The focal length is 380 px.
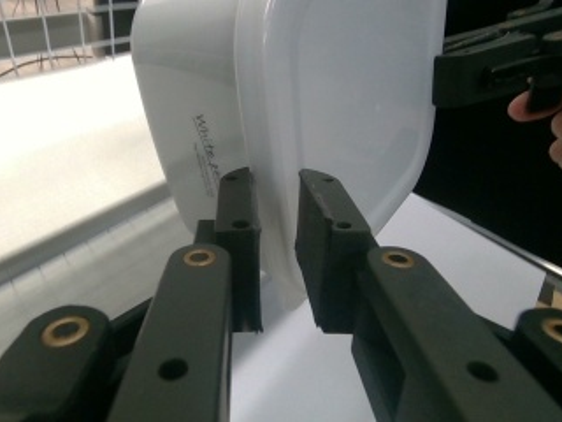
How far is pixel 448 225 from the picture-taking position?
56.1 cm

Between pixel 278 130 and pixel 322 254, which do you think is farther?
pixel 278 130

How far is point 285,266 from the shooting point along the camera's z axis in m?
0.129

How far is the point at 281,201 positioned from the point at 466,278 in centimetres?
44.3

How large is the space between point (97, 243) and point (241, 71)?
342 millimetres

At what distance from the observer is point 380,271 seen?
0.070 metres

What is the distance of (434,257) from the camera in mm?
502

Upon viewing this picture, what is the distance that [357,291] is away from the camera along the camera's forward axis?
0.083m

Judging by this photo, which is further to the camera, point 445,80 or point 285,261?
point 445,80

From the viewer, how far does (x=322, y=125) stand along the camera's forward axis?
0.142 meters

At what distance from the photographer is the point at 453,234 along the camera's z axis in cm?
54.7

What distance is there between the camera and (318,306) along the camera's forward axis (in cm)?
8.8

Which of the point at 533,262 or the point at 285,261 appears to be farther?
the point at 533,262

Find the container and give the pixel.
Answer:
[292, 106]

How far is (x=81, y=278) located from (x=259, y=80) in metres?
0.326

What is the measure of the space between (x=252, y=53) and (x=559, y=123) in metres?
0.200

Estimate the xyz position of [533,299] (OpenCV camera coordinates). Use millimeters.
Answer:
(305, 108, 485)

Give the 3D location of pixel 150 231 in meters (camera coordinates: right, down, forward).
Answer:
(-0.145, 0.022, 0.413)
